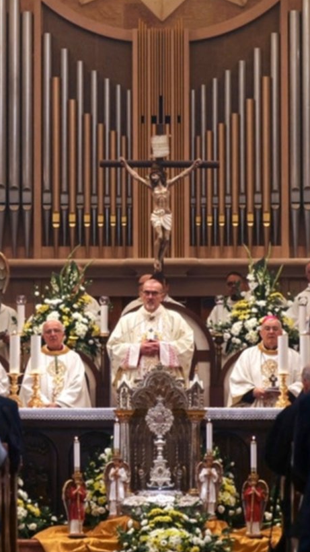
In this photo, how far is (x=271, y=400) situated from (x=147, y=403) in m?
1.62

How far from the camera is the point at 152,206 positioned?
2083 cm

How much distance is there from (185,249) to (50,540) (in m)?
7.69

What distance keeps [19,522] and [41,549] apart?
41 centimetres

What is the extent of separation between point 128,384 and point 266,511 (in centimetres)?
151

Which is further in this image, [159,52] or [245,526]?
[159,52]

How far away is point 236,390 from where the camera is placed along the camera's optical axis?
51.4 feet

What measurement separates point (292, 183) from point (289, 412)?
31.8 ft

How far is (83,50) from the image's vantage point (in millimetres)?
21411

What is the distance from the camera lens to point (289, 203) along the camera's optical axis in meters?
21.0

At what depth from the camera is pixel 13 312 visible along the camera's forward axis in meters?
18.7

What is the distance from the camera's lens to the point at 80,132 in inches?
829

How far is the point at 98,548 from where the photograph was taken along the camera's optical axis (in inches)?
529

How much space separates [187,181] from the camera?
21001 millimetres

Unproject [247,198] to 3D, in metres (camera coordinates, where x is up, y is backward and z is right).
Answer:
(0.91, -21.08, 1.09)

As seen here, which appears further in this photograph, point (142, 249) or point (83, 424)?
point (142, 249)

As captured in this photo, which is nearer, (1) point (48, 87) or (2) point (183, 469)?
(2) point (183, 469)

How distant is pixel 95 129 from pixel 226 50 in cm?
184

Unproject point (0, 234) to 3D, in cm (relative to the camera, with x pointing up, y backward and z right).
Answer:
(48, -2091, -180)

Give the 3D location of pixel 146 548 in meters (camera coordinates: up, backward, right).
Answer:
(-1.95, -12.88, -0.06)

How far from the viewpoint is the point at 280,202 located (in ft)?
69.0
